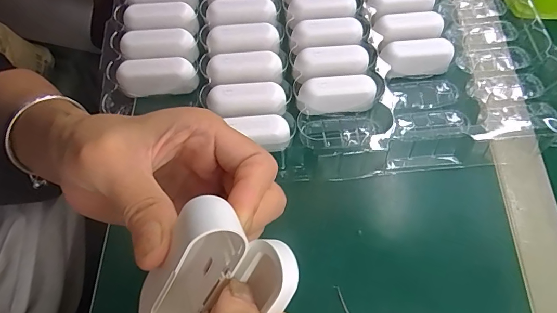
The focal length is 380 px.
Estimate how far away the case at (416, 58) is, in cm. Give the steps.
Endpoints: (379, 57), (454, 51)
True size ≈ 6.6 cm
Size in the image = √((454 - 379)² + (57 - 51)²) = 75 px
Depth = focal length · true size / size in the image = 380 · 6.6 / 75 = 33.4 cm
